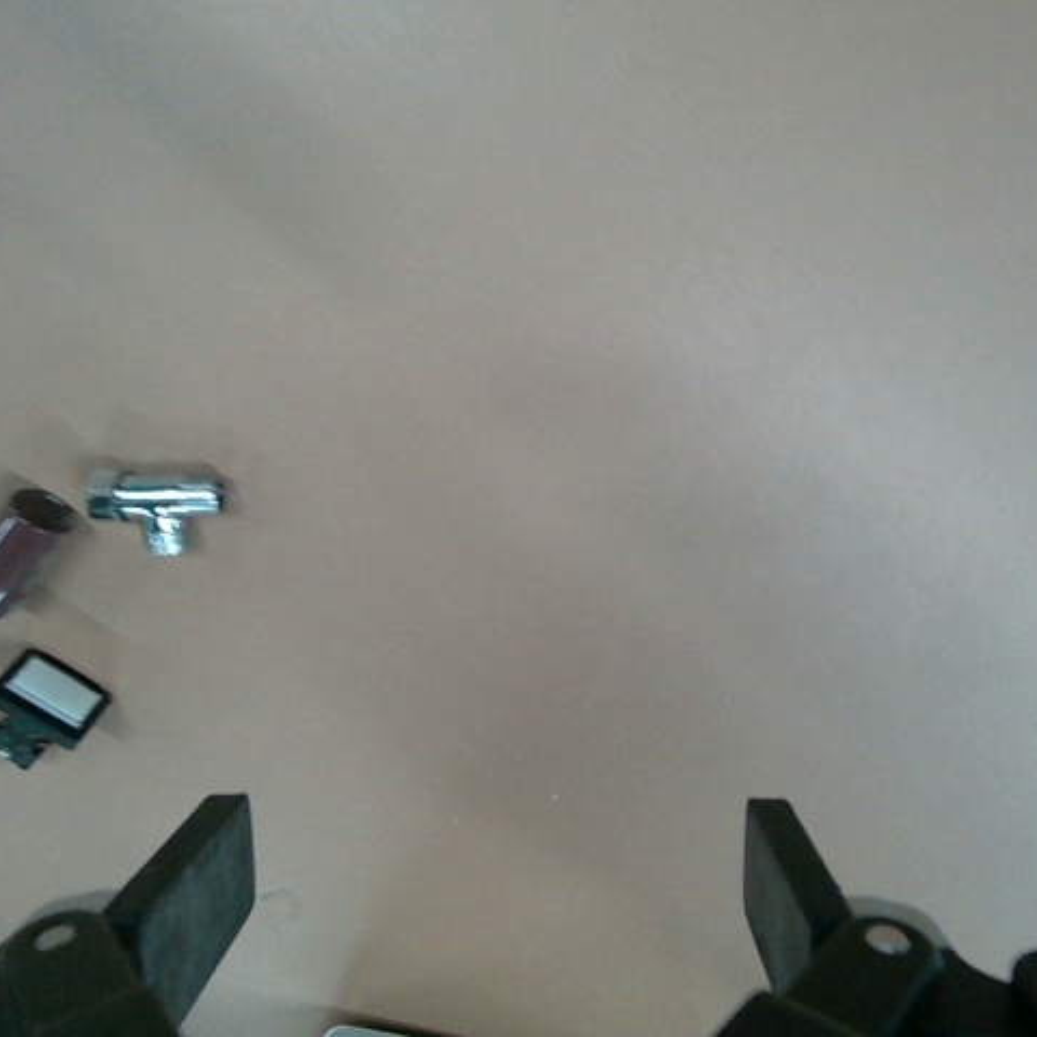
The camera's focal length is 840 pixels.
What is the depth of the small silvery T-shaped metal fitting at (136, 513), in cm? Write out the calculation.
Actual size ≈ 5.7 cm
Edge pixels: (89, 513), (217, 513)
Apparent size = 217 − 89 = 128 px
Distance = focal length × actual size ÷ apparent size = 840 × 5.7 ÷ 128 = 37.4 cm
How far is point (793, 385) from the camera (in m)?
0.40
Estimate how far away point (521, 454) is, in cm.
40.5
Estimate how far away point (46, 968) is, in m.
0.10
